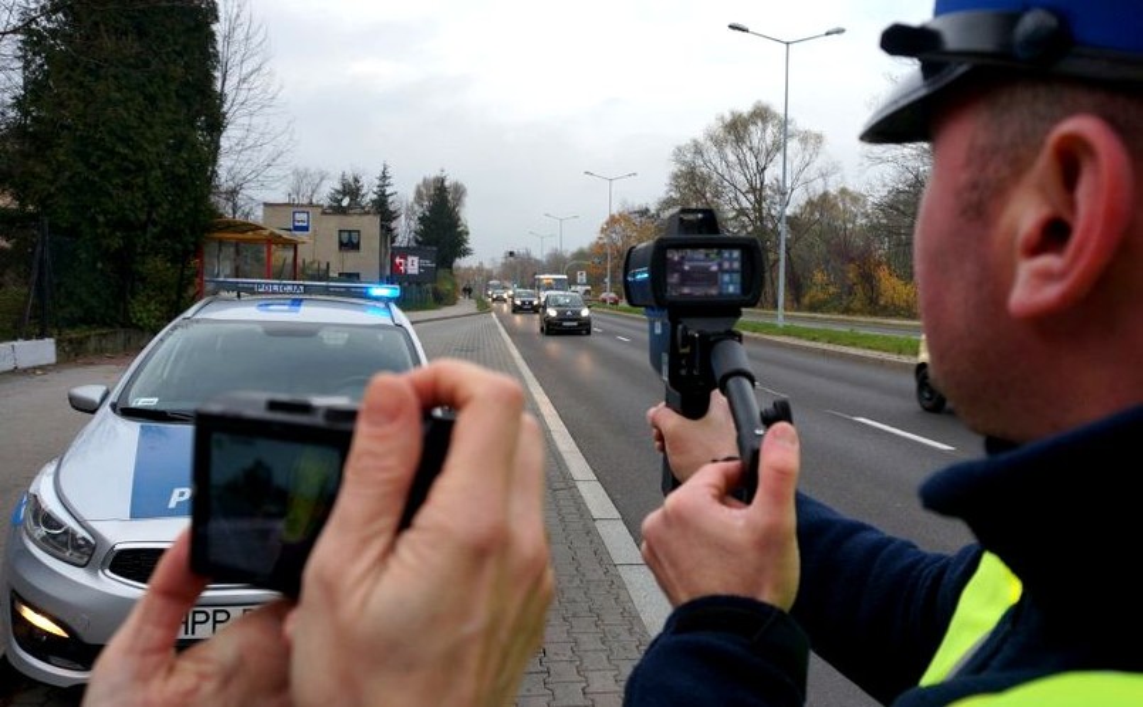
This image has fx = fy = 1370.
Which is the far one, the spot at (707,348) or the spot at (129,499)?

The spot at (129,499).

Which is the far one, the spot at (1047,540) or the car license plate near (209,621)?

The car license plate near (209,621).

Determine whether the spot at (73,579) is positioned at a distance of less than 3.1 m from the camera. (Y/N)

N.

